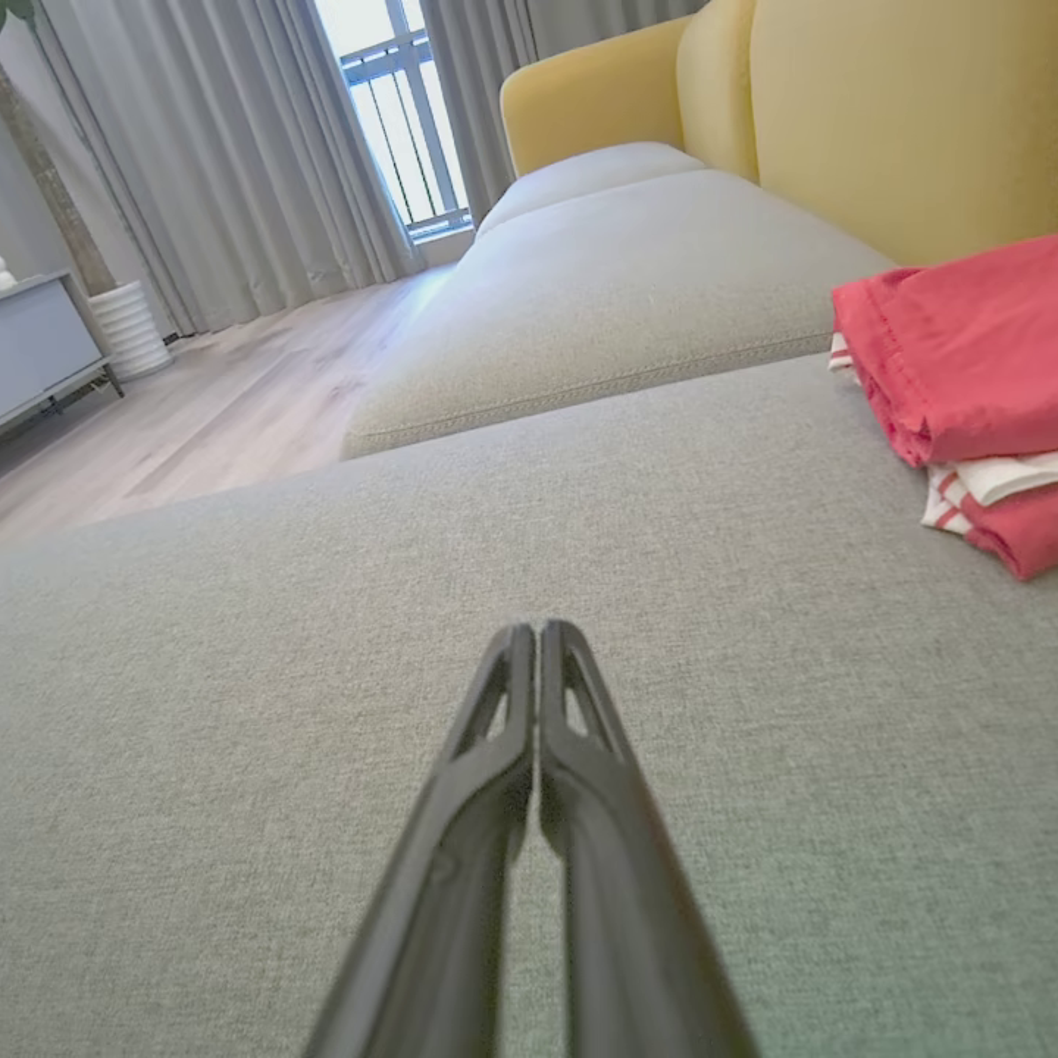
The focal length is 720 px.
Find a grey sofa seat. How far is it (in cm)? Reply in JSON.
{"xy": [648, 284], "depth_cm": 68.2}
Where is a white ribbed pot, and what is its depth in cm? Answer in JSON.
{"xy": [138, 354], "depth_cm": 311.6}
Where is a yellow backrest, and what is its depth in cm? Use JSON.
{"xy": [974, 122], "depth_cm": 53.4}
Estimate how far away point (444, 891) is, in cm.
6.5
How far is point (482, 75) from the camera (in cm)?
315.0
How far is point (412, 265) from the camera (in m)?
3.604
